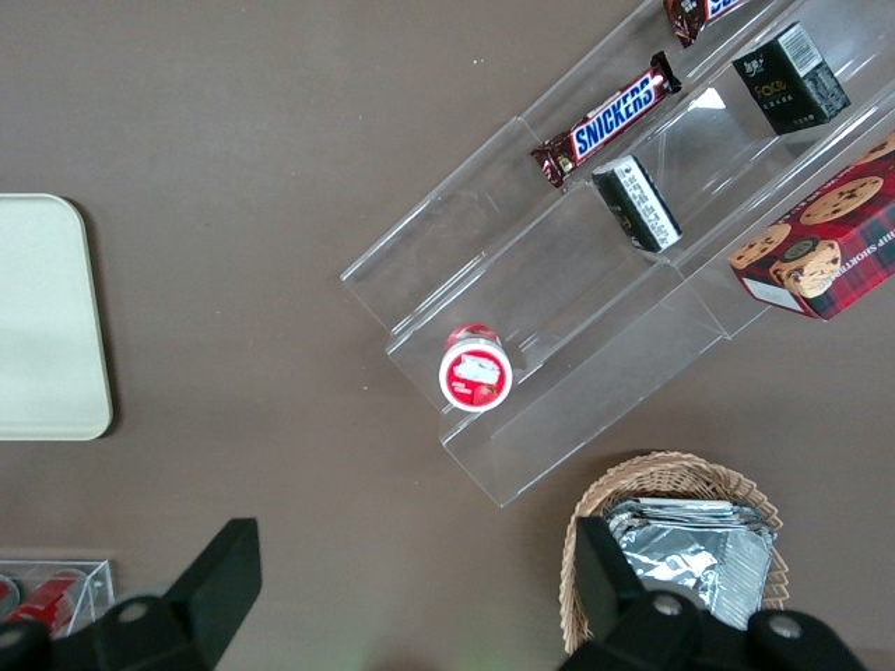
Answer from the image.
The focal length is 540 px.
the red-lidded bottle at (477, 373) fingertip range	25 cm
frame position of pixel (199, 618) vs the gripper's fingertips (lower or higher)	lower
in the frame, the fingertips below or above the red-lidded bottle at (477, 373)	below
